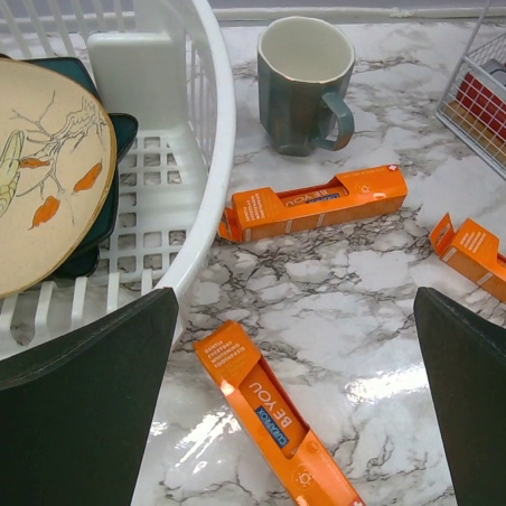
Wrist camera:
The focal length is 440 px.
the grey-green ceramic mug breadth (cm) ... 7.7
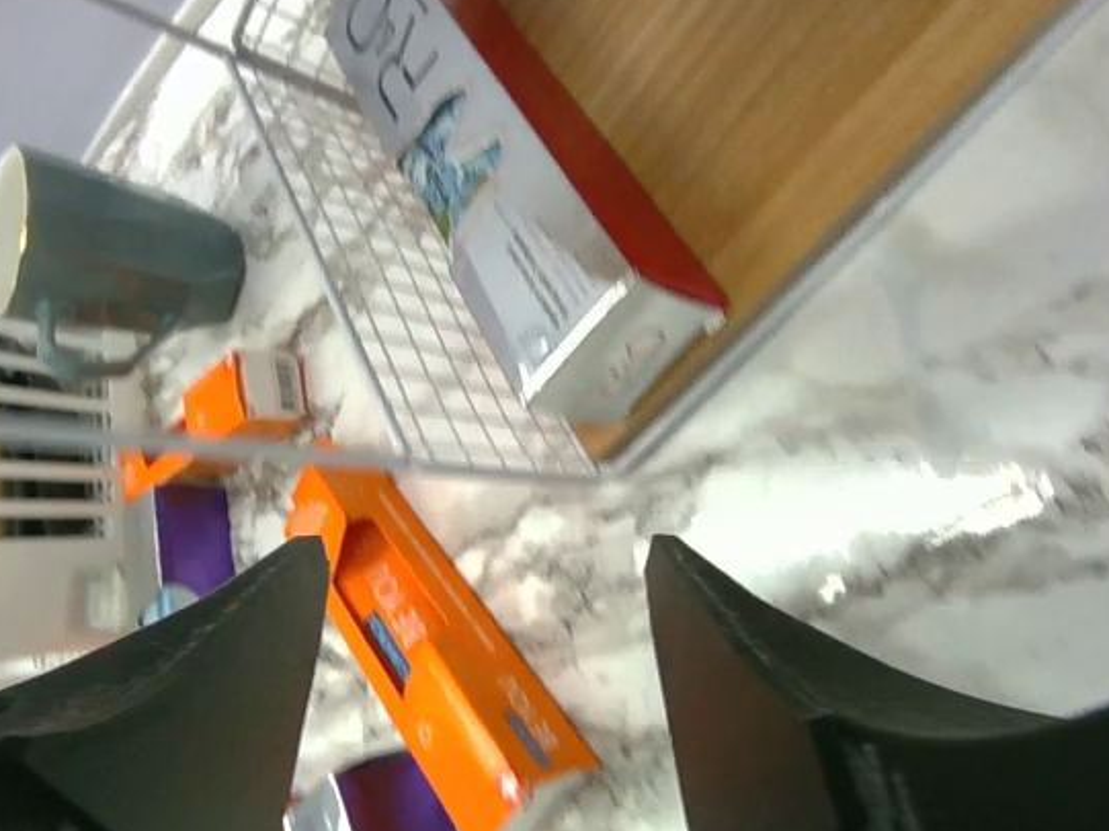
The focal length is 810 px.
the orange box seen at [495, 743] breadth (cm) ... 4.8
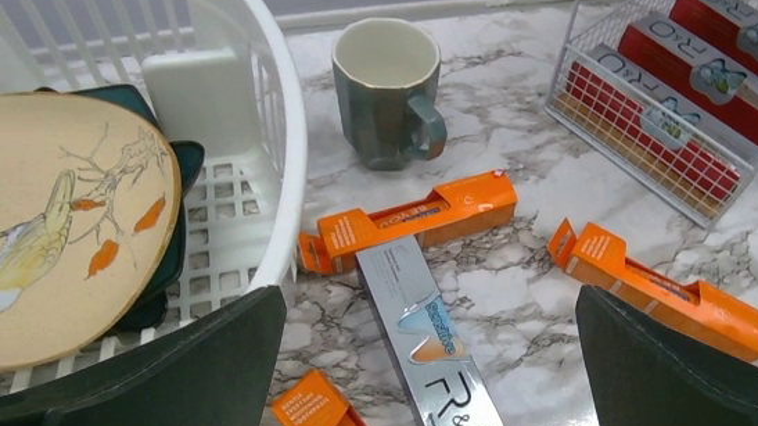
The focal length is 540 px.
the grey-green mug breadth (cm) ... 7.5
